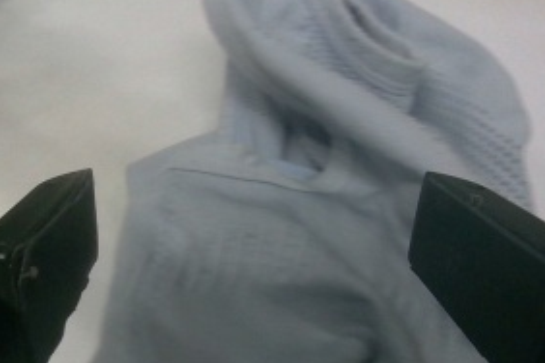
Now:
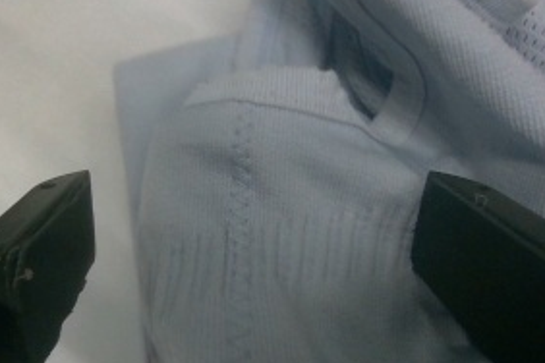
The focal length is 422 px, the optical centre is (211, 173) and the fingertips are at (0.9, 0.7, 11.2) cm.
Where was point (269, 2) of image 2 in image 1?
[237, 102]
